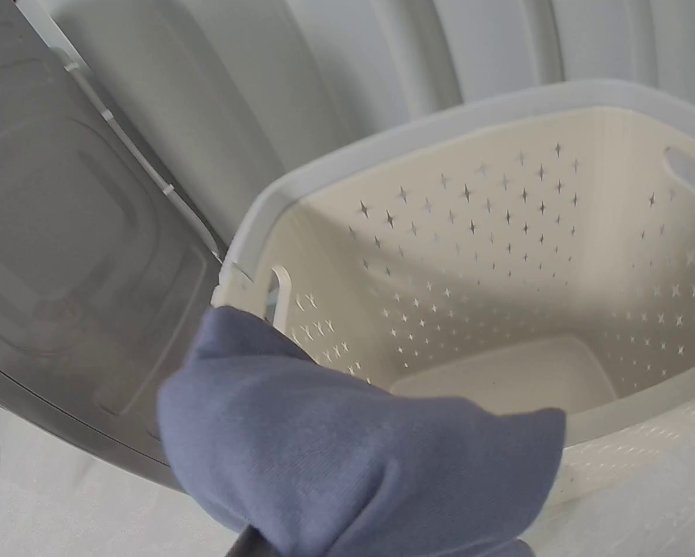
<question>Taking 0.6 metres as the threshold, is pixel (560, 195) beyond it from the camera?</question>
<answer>Nope.</answer>
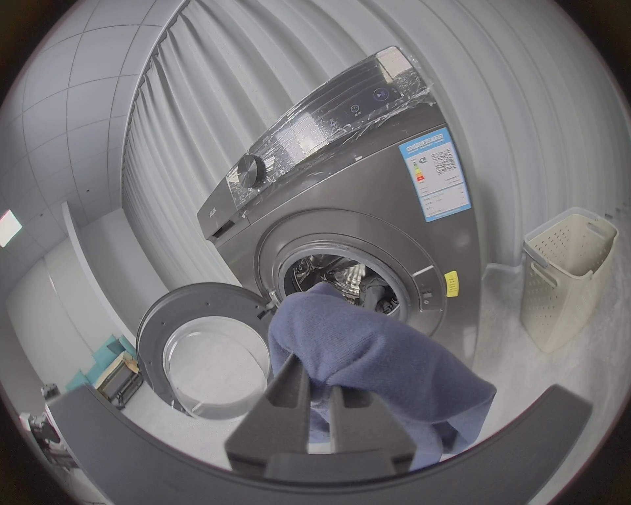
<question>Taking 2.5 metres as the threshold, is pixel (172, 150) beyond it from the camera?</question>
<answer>Nope.</answer>
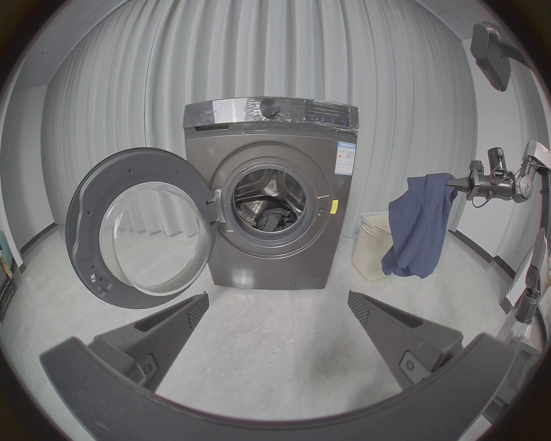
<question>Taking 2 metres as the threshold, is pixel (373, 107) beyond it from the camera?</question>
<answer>Nope.</answer>
